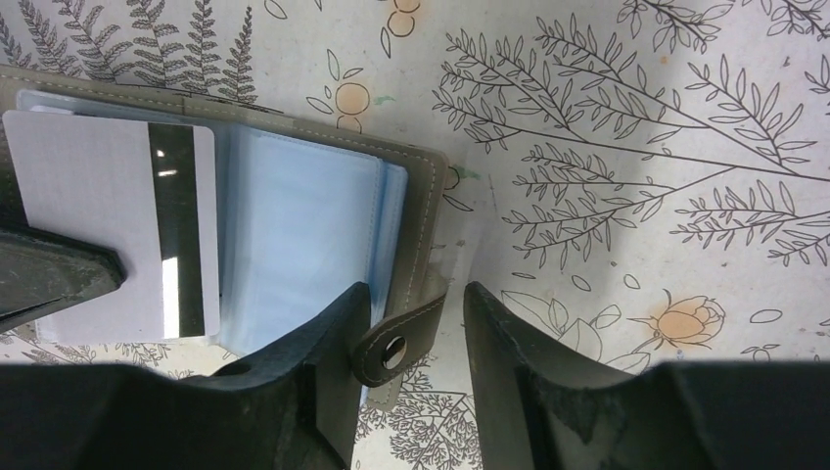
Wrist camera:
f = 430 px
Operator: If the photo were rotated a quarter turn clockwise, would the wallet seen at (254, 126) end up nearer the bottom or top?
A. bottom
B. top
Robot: B.
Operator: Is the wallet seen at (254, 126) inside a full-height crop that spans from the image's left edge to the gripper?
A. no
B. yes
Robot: B.
